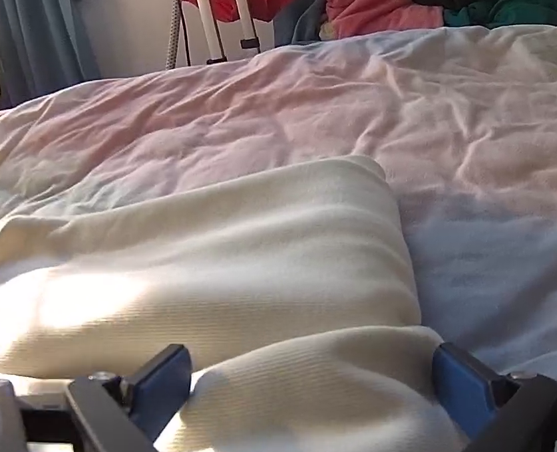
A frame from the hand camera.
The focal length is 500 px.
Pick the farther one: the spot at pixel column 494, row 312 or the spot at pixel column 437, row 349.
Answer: The spot at pixel column 494, row 312
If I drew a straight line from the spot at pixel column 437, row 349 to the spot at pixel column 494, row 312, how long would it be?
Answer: ~9.8 centimetres
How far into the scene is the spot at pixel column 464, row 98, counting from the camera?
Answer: ~41.0 centimetres
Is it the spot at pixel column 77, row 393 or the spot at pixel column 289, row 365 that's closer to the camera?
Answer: The spot at pixel column 77, row 393
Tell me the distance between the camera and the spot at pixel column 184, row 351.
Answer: ~13.1 centimetres
